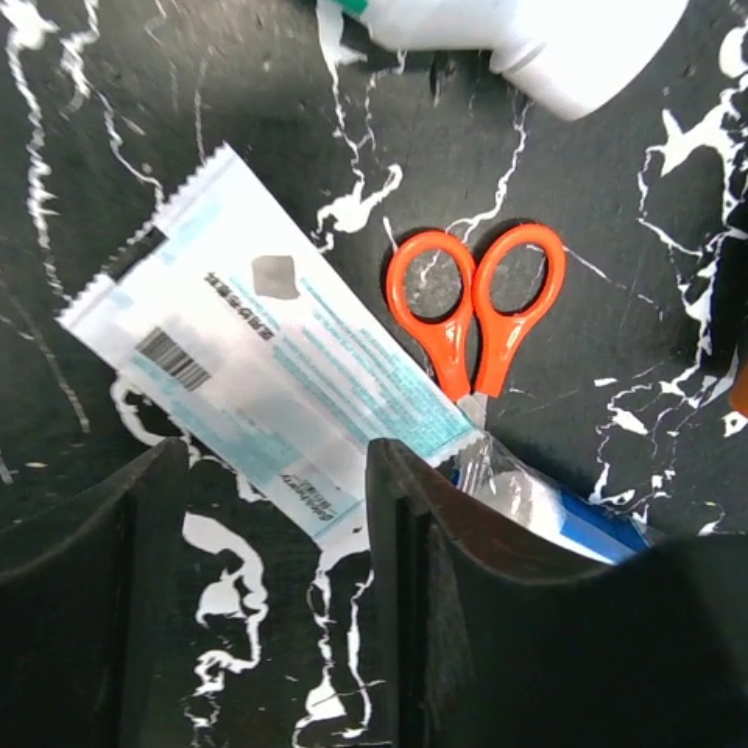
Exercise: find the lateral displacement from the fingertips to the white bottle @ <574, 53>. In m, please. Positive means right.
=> +0.054
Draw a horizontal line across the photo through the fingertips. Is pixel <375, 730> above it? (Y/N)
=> N
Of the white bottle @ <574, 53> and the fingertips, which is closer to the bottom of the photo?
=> the fingertips
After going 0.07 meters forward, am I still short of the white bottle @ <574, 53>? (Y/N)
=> N
